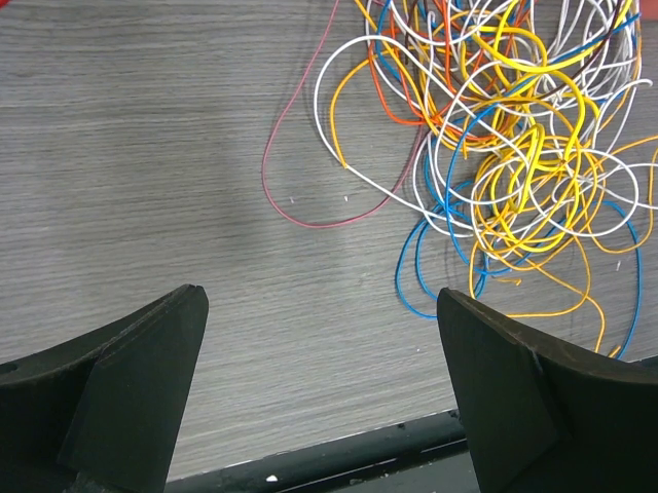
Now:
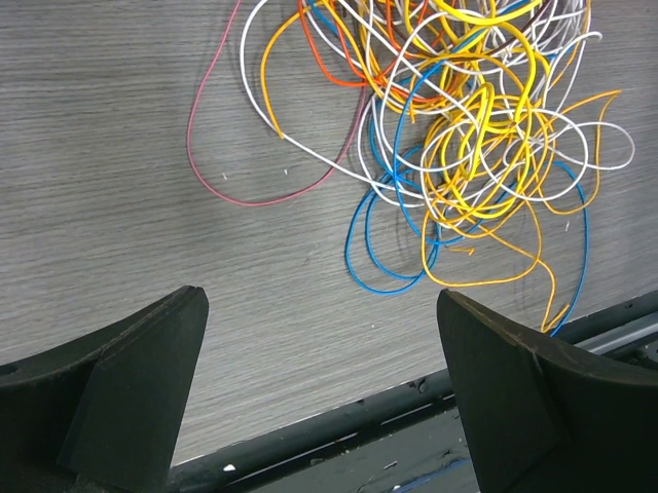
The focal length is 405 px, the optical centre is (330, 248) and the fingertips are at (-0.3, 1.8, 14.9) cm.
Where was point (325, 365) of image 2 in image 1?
[370, 384]
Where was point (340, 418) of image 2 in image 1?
[381, 441]
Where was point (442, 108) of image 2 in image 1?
[493, 146]
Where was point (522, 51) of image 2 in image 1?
[572, 96]
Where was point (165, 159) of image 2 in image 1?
[242, 182]
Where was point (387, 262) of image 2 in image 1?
[435, 289]
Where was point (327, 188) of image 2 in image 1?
[382, 215]
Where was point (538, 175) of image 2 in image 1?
[587, 212]
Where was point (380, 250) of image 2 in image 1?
[429, 276]
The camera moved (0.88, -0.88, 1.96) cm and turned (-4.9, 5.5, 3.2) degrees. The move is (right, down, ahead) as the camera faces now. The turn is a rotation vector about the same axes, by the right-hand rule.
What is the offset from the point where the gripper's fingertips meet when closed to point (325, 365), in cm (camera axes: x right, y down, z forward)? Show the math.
In image 1: (370, 384)
Lens distortion: small
With the camera's turn undone = (370, 384) rotated by (4.9, -5.5, -3.2) degrees = (337, 345)
Disparity in y = 345 - 365 = -20 px
Pixels from centre = 345 - 248 = 97 px
Depth = (focal length · move down - pixels from centre · move ahead) / disparity = (405 · (-0.88) - 97 · 1.96) / (-20) = (-356.4 - 190.12) / (-20) = -546.52 / (-20) = 27.3 cm
Right of the camera = (x - centre x) · depth / focal length = (325 - 330) · 27.3 / 405 = -0.3 cm
Down from the camera = (y - centre y) · depth / focal length = (365 - 248) · 27.3 / 405 = 7.9 cm
From the fingertips = (right, down, depth) - fingertips = (-0.3, 7.9, 27.3) - (-0.3, 1.8, 14.9) = (0.0, 6.1, 12.4) cm
Between the fingers? no
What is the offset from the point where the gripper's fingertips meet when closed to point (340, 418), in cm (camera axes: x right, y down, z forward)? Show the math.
In image 1: (381, 441)
Lens distortion: small
With the camera's turn undone = (381, 441) rotated by (4.9, -5.5, -3.2) degrees = (350, 397)
Disparity in y = 397 - 418 = -21 px
Pixels from centre = 397 - 248 = 149 px
Depth = (focal length · move down - pixels from centre · move ahead) / disparity = (405 · (-0.88) - 149 · 1.96) / (-21) = (-356.4 - 292.04) / (-21) = -648.44 / (-21) = 30.9 cm
Right of the camera = (x - centre x) · depth / focal length = (340 - 330) · 30.9 / 405 = 0.8 cm
Down from the camera = (y - centre y) · depth / focal length = (418 - 248) · 30.9 / 405 = 13.0 cm
From the fingertips = (right, down, depth) - fingertips = (0.8, 13.0, 30.9) - (-0.3, 1.8, 14.9) = (1.1, 11.2, 16.0) cm
Between the fingers? no
